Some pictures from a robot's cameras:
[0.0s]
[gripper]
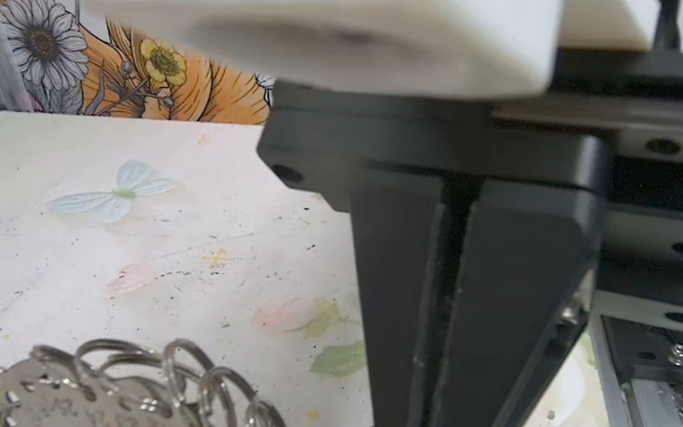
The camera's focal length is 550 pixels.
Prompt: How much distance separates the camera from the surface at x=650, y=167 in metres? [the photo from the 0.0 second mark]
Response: That's 0.10 m.

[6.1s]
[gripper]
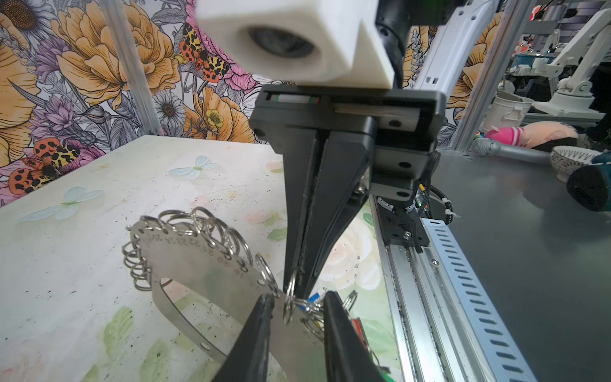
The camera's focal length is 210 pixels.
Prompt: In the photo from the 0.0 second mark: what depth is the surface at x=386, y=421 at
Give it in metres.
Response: Looks like 0.10 m.

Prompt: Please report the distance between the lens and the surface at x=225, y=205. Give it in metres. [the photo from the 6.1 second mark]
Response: Its depth is about 0.43 m.

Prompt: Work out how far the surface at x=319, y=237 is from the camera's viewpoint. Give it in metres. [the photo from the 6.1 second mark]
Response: Roughly 0.10 m.

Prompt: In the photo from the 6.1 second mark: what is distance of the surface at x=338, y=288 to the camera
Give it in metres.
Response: Its depth is about 0.29 m.

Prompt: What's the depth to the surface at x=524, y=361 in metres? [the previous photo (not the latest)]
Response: Looks like 0.09 m.

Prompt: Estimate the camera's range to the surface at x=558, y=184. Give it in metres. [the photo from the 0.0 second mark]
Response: Roughly 0.09 m.

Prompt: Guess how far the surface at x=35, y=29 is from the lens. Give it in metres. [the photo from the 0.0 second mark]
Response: Approximately 0.77 m.

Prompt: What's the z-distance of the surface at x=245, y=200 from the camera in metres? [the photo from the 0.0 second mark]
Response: Around 0.53 m.

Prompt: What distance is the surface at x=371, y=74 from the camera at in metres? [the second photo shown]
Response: Roughly 0.09 m from the viewpoint.

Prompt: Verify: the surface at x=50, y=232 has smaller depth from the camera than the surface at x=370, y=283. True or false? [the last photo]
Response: false

